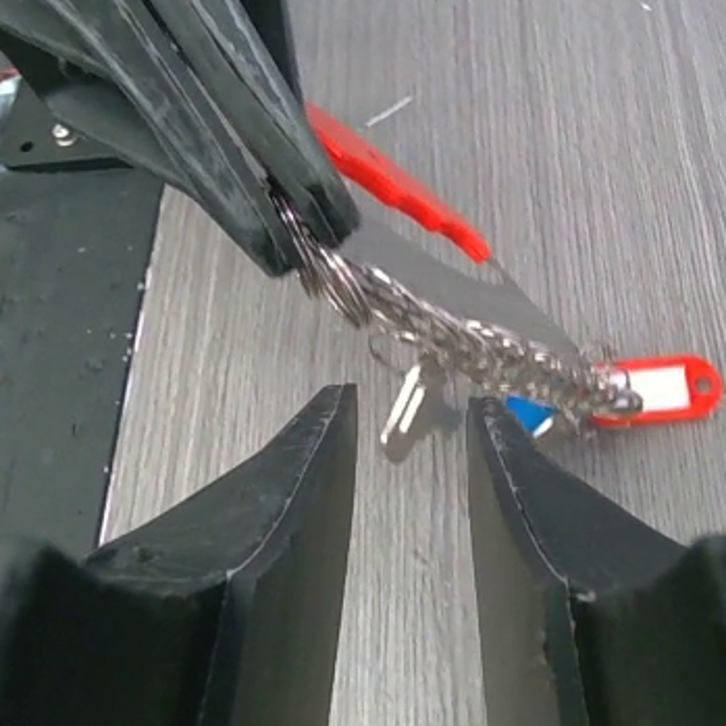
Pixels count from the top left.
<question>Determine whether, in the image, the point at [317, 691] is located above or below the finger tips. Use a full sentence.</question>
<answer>The point at [317, 691] appears below the finger tips in the image.</answer>
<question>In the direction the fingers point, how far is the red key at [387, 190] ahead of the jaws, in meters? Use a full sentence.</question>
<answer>Counting only the direction the gripper points, the red key at [387, 190] is ahead of the jaw tips by 0.066 meters.</answer>
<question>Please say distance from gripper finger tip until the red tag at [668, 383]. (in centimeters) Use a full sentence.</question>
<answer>From the fingertips, the distance to the red tag at [668, 383] comes to 13.3 centimeters.</answer>
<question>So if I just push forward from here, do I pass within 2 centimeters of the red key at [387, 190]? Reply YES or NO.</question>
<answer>YES</answer>
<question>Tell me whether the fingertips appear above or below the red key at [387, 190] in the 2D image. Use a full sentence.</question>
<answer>In the 2D image, the fingertips are below the red key at [387, 190].</answer>
